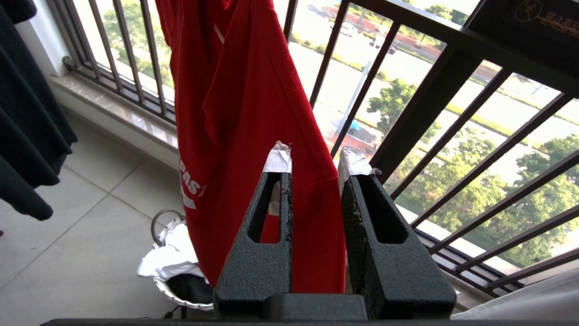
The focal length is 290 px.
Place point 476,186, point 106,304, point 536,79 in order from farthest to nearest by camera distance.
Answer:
point 106,304, point 476,186, point 536,79

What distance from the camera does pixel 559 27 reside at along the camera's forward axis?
0.512 m

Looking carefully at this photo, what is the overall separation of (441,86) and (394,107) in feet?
0.484

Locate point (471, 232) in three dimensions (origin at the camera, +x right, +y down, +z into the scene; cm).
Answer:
(54.5, 20.3, 86.3)

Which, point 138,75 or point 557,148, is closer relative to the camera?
point 557,148

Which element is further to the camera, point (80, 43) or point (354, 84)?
point (80, 43)

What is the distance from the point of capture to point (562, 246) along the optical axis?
76.6cm

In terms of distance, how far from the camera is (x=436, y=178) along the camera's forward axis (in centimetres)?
81.1

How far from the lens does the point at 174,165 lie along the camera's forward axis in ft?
4.638

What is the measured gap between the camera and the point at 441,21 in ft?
1.799

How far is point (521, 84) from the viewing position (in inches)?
22.99

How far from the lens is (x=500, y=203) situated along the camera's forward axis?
0.739 meters

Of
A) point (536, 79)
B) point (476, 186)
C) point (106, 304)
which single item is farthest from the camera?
point (106, 304)

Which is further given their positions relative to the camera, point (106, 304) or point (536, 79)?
point (106, 304)

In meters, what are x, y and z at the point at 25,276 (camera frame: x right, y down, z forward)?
(-1.014, 0.443, 1.155)

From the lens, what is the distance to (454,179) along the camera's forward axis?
0.786m

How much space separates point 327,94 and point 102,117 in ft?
4.034

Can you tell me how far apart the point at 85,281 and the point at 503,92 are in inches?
58.24

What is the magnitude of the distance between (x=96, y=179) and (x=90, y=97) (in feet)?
1.316

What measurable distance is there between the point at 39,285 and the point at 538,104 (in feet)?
5.474

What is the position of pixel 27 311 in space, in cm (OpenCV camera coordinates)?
(-94.8, 54.5, 108.9)

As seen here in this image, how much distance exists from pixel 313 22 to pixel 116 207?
1156 millimetres

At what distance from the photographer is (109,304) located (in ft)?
3.636
